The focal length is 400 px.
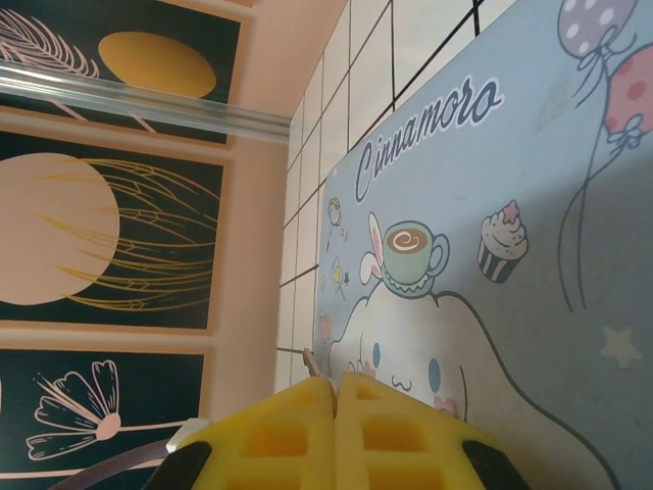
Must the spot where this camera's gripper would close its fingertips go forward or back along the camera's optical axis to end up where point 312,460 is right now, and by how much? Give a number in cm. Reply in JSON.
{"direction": "back", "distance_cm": 3.2}

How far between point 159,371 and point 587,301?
2.172 feet

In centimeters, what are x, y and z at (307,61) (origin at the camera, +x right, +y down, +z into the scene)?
(-2.9, -28.8, 61.8)

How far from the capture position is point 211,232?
73.7 cm

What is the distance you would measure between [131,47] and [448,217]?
0.61 metres

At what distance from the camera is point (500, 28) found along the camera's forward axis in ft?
0.67

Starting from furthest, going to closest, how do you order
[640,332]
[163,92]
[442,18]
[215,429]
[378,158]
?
[163,92]
[378,158]
[442,18]
[640,332]
[215,429]

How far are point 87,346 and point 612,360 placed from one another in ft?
2.32

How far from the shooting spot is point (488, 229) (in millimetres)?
202

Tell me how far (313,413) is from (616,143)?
143mm

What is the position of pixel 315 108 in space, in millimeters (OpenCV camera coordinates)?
(-14, -195, 558)

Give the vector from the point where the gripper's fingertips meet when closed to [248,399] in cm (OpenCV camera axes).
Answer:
(-13.5, 22.3, 59.5)

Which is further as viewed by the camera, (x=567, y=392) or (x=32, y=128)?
(x=32, y=128)

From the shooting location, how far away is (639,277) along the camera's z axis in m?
0.13

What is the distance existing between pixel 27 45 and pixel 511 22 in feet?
2.38

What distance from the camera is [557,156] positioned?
16.6 cm

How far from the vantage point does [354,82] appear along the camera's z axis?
1.352 ft

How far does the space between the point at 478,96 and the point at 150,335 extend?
63.1 centimetres

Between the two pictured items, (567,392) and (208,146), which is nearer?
(567,392)

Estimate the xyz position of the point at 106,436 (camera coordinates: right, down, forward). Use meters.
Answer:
(-0.343, 0.292, 0.623)

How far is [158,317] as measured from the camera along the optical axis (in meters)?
0.68

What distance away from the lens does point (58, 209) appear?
0.67 metres

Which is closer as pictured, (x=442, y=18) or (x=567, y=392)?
(x=567, y=392)

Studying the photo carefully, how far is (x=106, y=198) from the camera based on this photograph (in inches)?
27.33

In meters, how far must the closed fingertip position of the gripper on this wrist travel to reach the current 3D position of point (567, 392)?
0.10

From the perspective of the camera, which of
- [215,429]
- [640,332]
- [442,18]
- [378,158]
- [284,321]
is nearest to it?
[215,429]

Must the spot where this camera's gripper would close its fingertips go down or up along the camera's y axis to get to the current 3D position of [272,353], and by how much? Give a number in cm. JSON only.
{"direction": "down", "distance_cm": 15.1}
